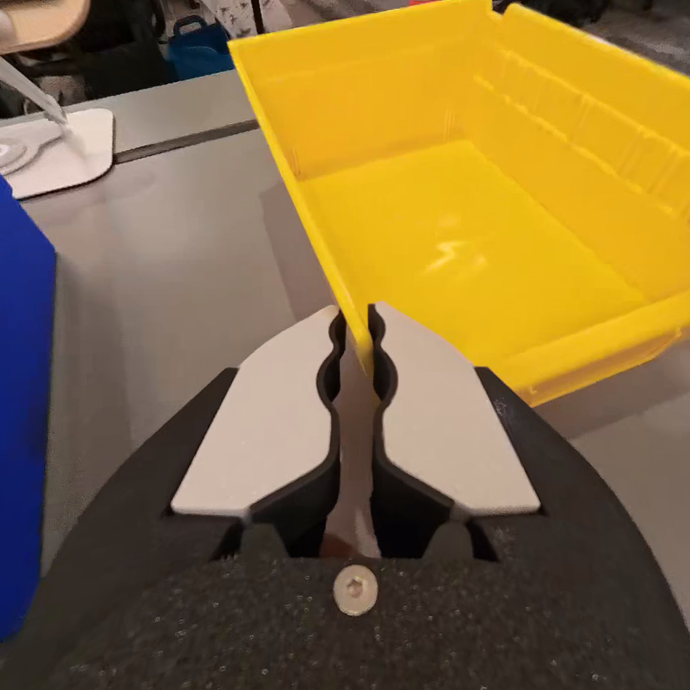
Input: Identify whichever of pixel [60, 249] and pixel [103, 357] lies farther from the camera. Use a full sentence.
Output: Of pixel [60, 249] and pixel [103, 357], the one with the larger depth is pixel [60, 249].
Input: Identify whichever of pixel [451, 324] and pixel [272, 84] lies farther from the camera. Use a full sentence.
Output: Of pixel [451, 324] and pixel [272, 84], the one with the larger depth is pixel [272, 84].
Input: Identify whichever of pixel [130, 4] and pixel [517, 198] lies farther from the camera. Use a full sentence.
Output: Of pixel [130, 4] and pixel [517, 198], the one with the larger depth is pixel [130, 4].
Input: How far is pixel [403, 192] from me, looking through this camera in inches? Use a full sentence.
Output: The camera sees pixel [403, 192] at a depth of 12.1 inches.
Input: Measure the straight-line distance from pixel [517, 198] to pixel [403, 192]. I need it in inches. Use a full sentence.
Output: The distance separating pixel [517, 198] and pixel [403, 192] is roughly 3.7 inches.
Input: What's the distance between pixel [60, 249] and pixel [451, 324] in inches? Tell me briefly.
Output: Straight-line distance, pixel [60, 249] to pixel [451, 324]: 12.5 inches.
